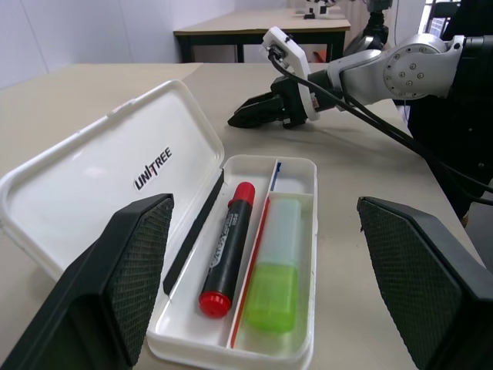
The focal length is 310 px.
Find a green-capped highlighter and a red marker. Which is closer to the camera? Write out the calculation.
Green-capped highlighter: pixel (276, 277), depth ≈ 18.6 cm
Red marker: pixel (229, 247), depth ≈ 20.6 cm
Compare the depths: 18.6 < 20.6
Closer: green-capped highlighter
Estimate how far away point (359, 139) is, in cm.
36.1
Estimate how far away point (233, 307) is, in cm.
18.2
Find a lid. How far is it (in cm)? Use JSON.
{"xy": [115, 176], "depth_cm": 17.7}
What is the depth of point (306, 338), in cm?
15.4
